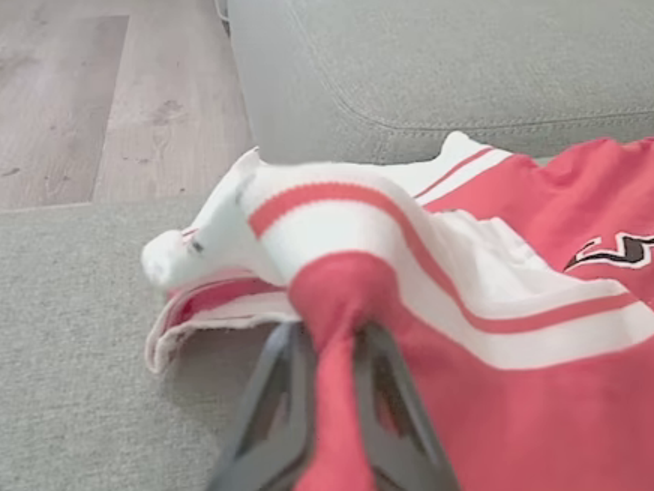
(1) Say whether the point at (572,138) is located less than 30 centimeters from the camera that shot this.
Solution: No.
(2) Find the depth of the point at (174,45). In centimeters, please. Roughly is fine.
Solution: Roughly 188 centimeters from the viewpoint.
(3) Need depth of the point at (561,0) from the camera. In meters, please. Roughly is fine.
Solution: About 0.67 meters from the camera.
